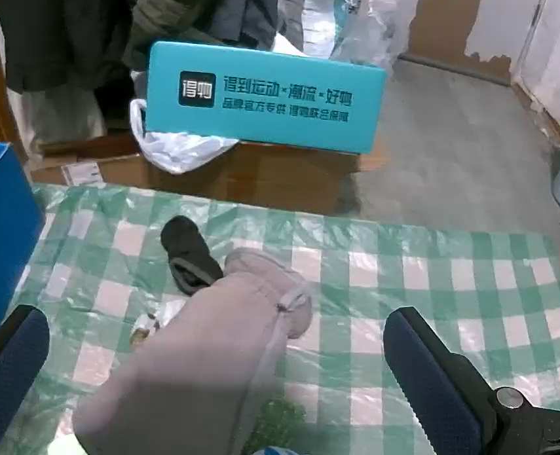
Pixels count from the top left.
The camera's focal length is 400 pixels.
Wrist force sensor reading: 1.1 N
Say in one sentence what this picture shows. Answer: A soft grey fabric item and a small black item lie on a green and white checked table covering, with a teal box with Chinese writing behind the table and dark gripper fingers at the edges of the view.
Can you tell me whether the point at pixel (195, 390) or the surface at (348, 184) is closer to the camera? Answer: point at pixel (195, 390)
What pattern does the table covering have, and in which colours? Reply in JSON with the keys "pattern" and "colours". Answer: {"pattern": "checked", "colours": ["green", "white"]}
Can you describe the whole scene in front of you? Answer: Your gripper's dark fingers frame a table with a green and white checked cover, where a grey fabric item lies beside a small black one. Beyond the table are a teal box printed with white Chinese characters, some brown cardboard and dark clothing. A grey floor is visible at the upper right.
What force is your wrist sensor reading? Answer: My wrist force sensor is reading 1.1 N.
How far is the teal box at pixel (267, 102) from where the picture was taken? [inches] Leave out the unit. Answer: 21.9
